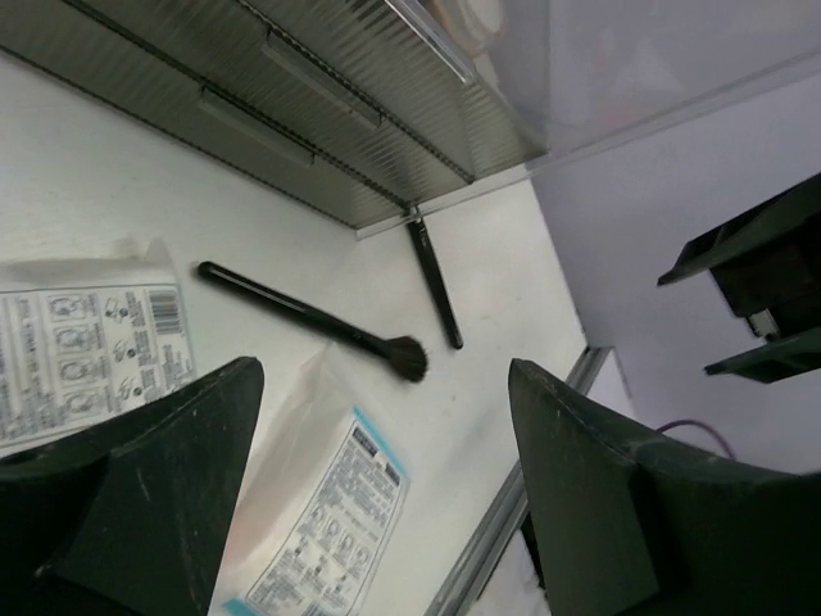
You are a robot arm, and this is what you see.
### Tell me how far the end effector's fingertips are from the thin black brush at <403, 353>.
About 23.2cm

